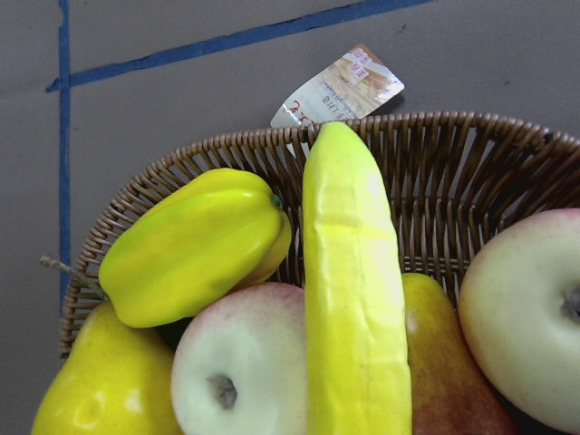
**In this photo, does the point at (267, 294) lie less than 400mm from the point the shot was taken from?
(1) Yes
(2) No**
1

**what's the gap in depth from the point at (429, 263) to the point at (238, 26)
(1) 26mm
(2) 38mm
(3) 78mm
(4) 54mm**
4

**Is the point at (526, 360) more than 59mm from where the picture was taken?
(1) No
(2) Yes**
2

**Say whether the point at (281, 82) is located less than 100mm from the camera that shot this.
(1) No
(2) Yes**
1

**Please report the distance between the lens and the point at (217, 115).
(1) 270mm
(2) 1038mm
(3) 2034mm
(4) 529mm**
1

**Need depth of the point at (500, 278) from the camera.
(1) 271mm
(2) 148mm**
2

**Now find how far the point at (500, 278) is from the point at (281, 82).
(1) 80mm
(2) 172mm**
2

